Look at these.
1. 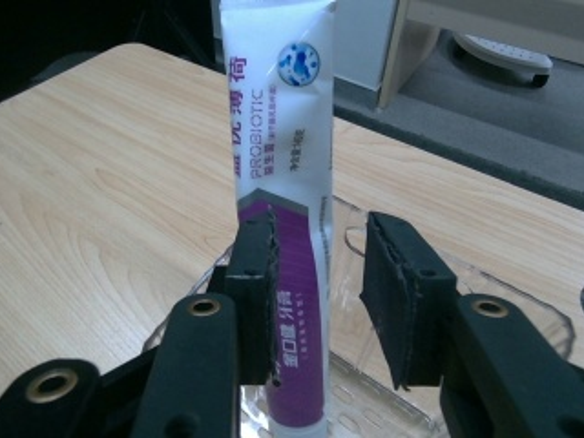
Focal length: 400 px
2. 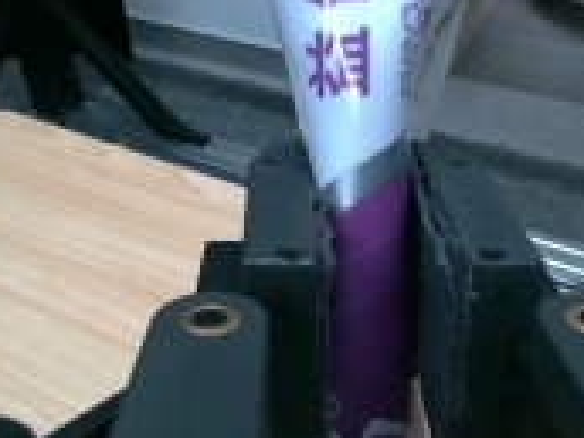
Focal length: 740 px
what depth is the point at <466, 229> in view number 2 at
Around 8.2 cm

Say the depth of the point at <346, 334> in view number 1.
Around 22.0 cm

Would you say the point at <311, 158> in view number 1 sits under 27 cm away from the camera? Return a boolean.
True

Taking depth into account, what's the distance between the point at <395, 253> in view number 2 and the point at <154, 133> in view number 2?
Around 152.7 cm

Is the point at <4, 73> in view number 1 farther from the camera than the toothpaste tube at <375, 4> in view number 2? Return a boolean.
True

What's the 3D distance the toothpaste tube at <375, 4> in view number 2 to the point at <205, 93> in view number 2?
Around 159.8 cm

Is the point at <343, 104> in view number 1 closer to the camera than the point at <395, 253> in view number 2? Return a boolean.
False

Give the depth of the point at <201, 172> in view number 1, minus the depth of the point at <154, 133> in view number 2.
-124.5 cm

